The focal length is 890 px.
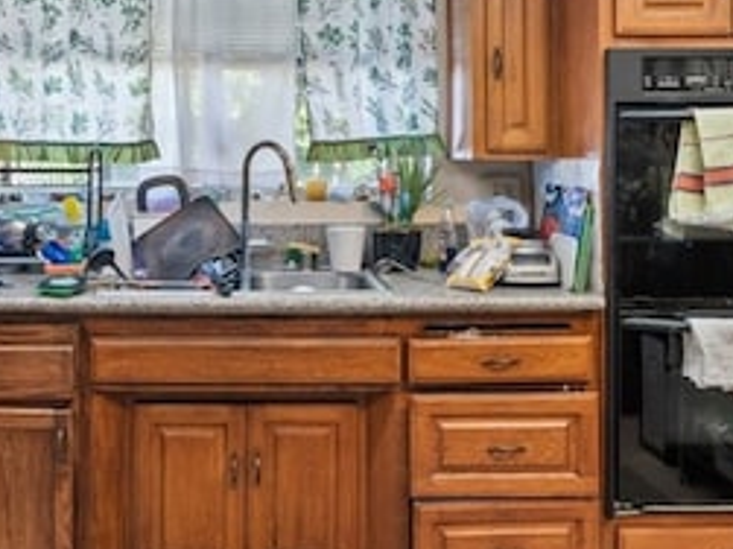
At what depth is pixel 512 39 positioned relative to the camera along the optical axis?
111 inches

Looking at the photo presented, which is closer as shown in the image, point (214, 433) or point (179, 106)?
point (214, 433)

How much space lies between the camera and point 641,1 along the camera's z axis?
2.47m

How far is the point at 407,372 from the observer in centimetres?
253

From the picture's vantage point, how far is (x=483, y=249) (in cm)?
272

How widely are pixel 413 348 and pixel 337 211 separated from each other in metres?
0.79

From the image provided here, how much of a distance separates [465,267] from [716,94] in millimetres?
824

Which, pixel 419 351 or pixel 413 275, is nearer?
pixel 419 351

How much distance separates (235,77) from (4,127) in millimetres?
833

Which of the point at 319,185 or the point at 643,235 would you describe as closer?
the point at 643,235

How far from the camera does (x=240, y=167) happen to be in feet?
10.3

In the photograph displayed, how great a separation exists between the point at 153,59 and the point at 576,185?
150cm

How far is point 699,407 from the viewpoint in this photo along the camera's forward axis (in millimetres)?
2614

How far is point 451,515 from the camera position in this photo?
8.35 ft

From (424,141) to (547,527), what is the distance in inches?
51.8

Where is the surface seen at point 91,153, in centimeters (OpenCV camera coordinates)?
(-97, -43, 302)

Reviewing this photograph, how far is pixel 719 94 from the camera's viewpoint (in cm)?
249

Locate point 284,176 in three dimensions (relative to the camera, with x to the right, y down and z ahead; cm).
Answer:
(-30, -35, 315)

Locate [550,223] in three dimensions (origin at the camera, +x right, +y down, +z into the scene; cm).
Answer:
(56, -17, 289)

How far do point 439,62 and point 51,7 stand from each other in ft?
4.55

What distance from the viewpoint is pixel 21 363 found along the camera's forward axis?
238 cm
